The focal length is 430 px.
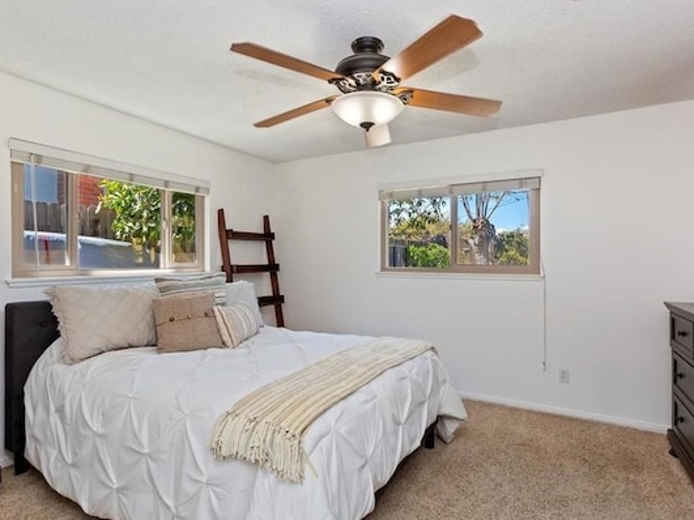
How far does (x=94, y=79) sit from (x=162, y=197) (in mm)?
1195

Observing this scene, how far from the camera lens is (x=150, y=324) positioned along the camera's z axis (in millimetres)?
2692

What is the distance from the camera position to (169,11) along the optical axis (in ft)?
6.25

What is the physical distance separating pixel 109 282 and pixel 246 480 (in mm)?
2185

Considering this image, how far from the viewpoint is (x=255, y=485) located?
4.96ft

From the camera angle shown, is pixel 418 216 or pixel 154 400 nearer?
pixel 154 400

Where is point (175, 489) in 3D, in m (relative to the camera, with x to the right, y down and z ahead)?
(-0.67, 0.90, 1.69)

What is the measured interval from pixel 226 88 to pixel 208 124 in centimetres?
81

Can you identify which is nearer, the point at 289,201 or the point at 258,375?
the point at 258,375

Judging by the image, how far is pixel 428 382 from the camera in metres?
2.49

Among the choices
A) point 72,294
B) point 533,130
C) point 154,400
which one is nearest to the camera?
point 154,400

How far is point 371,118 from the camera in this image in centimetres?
200

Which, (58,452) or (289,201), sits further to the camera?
(289,201)

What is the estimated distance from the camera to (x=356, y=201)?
424 centimetres

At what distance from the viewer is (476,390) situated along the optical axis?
3.64m

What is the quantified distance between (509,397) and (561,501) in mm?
1411

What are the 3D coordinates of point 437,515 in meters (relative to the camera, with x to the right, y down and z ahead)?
(0.43, 1.21, 2.01)

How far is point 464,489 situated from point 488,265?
195 centimetres

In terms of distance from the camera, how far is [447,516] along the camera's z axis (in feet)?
6.58

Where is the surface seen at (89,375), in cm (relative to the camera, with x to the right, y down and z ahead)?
(-128, 58, 217)

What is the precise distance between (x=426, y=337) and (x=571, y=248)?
1420mm

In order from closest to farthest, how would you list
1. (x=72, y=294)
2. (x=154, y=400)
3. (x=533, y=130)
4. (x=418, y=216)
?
1. (x=154, y=400)
2. (x=72, y=294)
3. (x=533, y=130)
4. (x=418, y=216)

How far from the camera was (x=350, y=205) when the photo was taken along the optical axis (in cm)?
427
